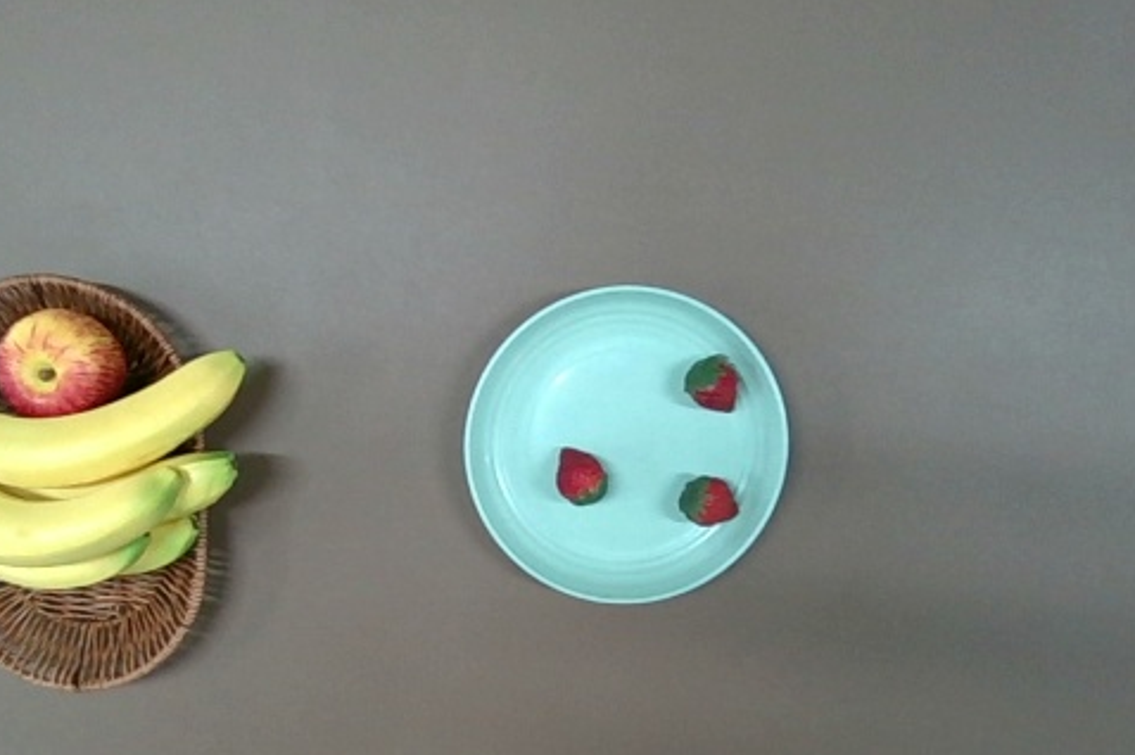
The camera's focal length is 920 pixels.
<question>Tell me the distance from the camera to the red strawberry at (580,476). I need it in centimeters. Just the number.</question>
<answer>57.3</answer>
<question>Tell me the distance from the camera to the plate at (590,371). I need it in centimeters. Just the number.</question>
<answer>58.6</answer>
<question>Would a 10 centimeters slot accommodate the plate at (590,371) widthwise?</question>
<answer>nope</answer>
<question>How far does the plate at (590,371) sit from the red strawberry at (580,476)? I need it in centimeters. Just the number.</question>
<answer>6.8</answer>
